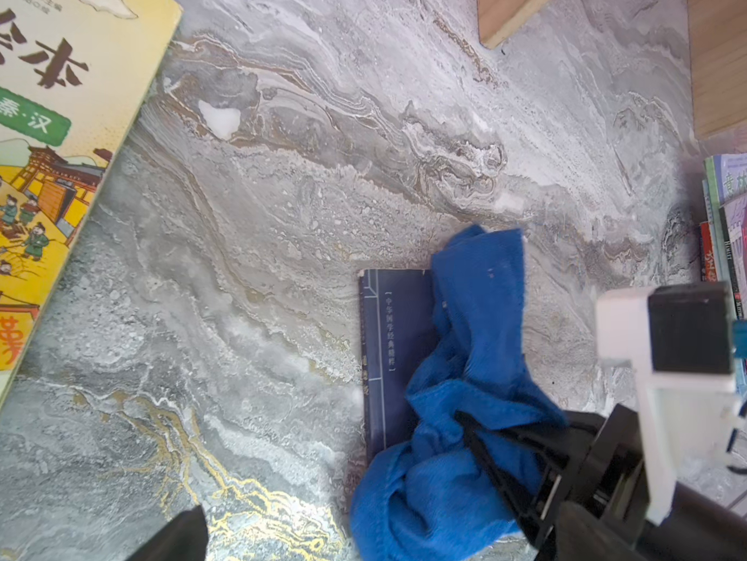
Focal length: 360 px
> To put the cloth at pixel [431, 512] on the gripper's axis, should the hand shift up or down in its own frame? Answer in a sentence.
For pointing at the cloth at pixel [431, 512], the required vertical shift in gripper coordinates is down.
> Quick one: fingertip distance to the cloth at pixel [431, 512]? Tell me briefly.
0.125 m in a straight line.
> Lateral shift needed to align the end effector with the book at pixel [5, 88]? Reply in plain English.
0.163 m to the left to line up with the book at pixel [5, 88].
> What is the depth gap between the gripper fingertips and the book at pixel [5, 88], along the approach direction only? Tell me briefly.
0.120 m along the approach axis.
